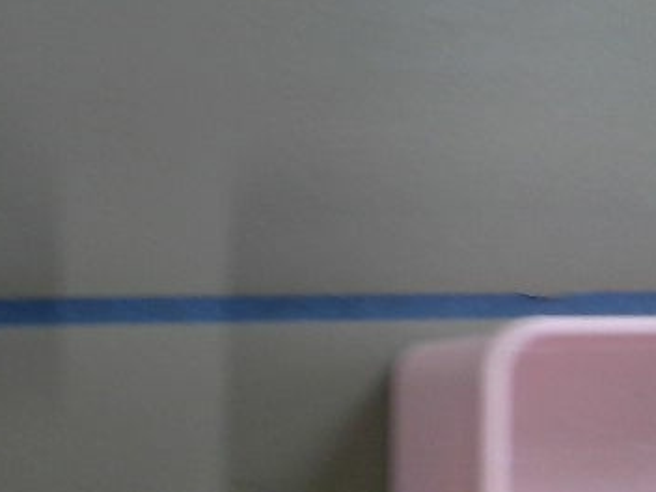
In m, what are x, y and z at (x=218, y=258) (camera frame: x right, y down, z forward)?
(-0.039, 0.004, 0.310)

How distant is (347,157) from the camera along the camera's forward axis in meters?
0.326

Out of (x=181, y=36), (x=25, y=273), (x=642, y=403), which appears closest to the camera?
(x=25, y=273)

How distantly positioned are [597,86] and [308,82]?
0.384ft

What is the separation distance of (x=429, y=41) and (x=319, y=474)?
0.168 metres

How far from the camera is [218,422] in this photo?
0.304 meters

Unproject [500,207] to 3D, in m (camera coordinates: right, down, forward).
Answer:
(0.065, -0.015, 0.339)

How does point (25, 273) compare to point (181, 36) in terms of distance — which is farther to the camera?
point (181, 36)

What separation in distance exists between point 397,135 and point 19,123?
0.455ft

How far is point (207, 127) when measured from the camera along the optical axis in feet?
1.029

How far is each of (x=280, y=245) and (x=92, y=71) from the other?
0.302 feet

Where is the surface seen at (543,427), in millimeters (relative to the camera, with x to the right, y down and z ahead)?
(80, 68, 332)

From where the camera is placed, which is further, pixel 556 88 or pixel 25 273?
pixel 556 88

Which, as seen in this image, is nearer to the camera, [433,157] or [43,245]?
[43,245]

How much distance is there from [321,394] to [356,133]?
3.85 inches

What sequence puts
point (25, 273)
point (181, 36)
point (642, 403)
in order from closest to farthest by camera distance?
1. point (25, 273)
2. point (181, 36)
3. point (642, 403)

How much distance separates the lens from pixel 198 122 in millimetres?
313

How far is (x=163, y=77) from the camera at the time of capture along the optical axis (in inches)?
12.26

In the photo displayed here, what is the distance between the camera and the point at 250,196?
0.315m

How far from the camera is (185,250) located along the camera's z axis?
30.7cm

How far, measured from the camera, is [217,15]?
0.319 meters

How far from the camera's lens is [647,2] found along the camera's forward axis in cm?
36.4

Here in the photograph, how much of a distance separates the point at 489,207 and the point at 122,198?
13.8 centimetres
